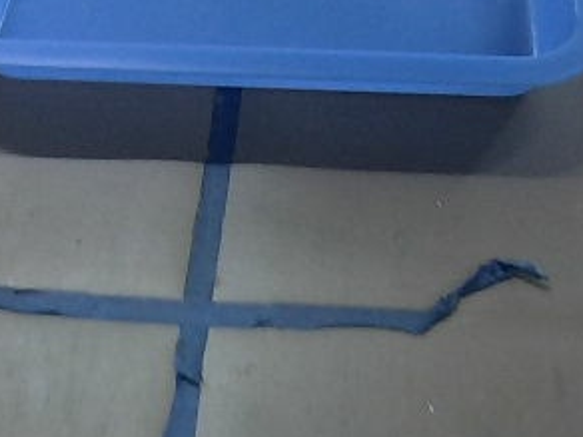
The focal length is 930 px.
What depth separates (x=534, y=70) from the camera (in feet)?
1.087

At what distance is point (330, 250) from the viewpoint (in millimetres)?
326

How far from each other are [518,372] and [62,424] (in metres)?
0.146

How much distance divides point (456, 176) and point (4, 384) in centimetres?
17.4

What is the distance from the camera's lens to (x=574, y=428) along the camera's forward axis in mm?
283

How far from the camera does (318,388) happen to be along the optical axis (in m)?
0.294

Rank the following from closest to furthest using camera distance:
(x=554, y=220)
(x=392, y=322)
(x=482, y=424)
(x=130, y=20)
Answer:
(x=482, y=424)
(x=392, y=322)
(x=554, y=220)
(x=130, y=20)

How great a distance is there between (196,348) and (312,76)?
10.4 centimetres

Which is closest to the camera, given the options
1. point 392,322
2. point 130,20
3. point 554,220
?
point 392,322

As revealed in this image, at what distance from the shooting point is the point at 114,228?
334mm

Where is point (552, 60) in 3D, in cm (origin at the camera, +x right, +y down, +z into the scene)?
(9.2, -5.5, 33.5)

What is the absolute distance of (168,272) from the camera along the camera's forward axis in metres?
0.322

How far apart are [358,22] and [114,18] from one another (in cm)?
10.1

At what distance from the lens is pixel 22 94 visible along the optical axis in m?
0.374

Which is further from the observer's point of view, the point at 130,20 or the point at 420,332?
the point at 130,20

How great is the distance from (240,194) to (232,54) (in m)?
0.049

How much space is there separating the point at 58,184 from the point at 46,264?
1.39 inches

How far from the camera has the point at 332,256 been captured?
324 millimetres

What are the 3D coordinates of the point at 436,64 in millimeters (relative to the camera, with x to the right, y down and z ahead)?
(51, -54, 334)

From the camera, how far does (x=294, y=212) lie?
1.103 ft

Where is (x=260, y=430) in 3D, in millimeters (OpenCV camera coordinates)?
(-10, 66, 286)

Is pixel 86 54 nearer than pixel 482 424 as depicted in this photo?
No

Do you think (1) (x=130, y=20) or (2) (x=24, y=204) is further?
(1) (x=130, y=20)
